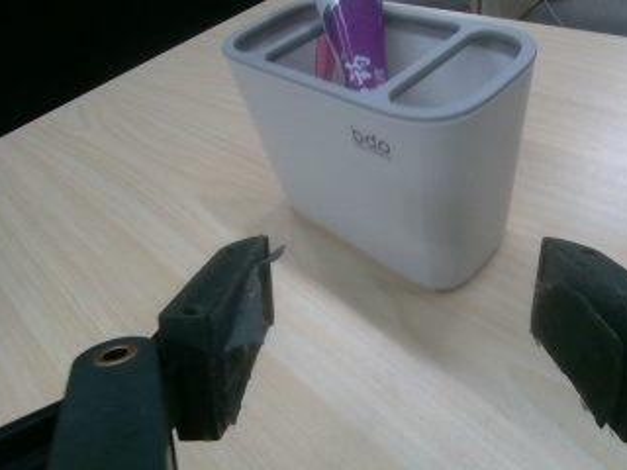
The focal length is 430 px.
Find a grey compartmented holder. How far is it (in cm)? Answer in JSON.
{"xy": [394, 153], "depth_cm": 16.9}
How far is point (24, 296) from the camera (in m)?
0.28
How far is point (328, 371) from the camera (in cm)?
21.5
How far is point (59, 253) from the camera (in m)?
0.30
